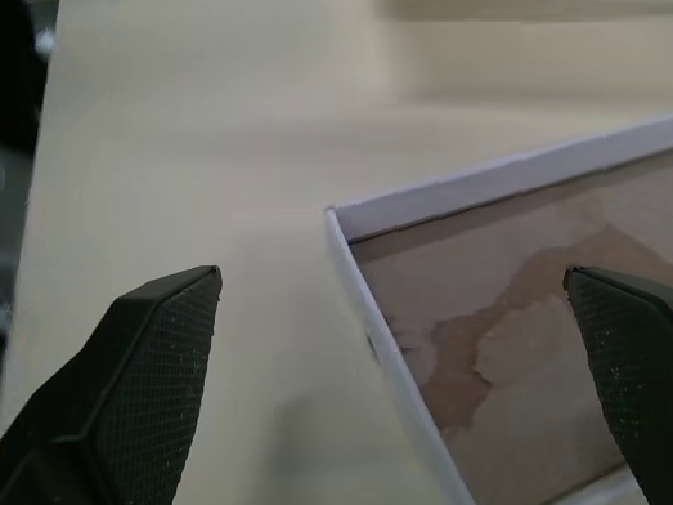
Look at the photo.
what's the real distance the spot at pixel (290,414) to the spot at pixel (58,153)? around 13.5 cm
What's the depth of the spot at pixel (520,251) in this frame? around 16.5 cm
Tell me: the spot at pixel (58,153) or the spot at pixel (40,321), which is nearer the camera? the spot at pixel (40,321)
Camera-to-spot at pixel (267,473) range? around 12.4 cm
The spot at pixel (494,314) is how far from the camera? around 15.0 cm
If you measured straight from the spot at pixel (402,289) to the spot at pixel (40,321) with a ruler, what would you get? around 10.8 cm
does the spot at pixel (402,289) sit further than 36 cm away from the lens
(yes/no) no
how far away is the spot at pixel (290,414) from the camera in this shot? around 13.3 cm
